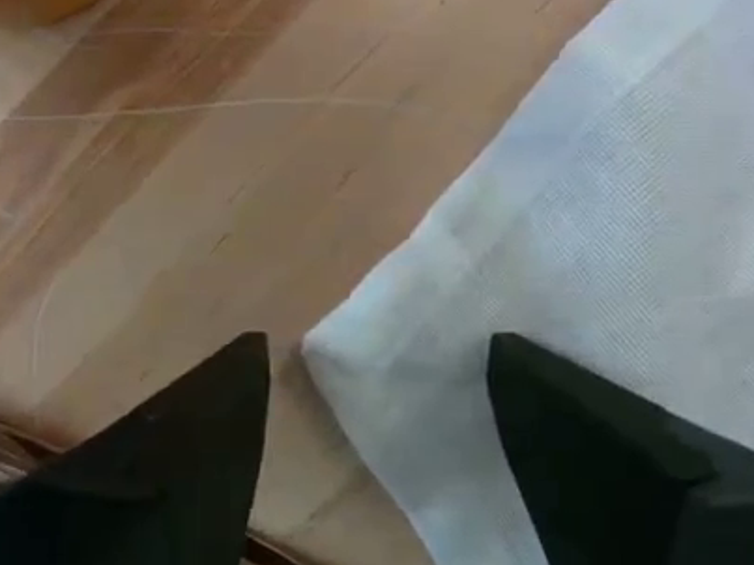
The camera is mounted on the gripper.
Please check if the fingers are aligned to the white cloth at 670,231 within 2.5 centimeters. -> No
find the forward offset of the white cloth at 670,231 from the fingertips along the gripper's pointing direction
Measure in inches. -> 0.3 inches
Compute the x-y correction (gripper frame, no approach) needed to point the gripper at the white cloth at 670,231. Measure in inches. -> Right 2.1 inches and up 0.9 inches
